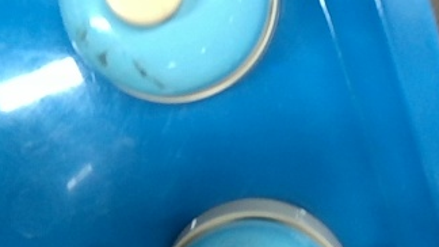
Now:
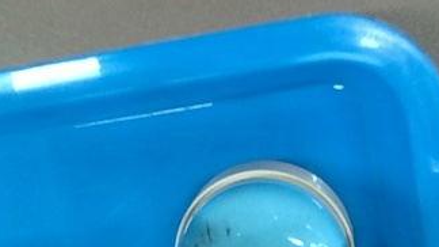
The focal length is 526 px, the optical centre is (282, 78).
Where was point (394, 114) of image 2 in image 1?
out of view
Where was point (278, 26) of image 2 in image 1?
out of view
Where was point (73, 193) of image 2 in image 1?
out of view
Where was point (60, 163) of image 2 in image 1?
out of view
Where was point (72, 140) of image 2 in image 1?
out of view
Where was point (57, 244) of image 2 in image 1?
out of view
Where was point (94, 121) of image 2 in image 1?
out of view
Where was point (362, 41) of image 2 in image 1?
out of view
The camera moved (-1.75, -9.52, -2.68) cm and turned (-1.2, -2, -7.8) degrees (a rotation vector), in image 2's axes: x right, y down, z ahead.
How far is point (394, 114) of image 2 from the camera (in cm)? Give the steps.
In image 1: out of view, so can't triangulate
Estimated depth ≈ 16.5 cm
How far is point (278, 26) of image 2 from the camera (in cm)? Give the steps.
In image 1: out of view, so can't triangulate
Estimated depth ≈ 16.0 cm
